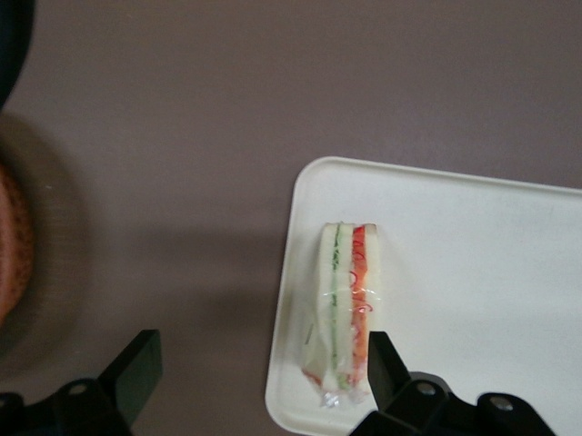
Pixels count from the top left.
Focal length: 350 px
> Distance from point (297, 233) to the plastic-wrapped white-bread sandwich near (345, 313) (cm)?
9.6
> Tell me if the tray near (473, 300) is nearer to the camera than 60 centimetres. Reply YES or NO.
YES
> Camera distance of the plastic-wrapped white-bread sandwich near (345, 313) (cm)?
26.7
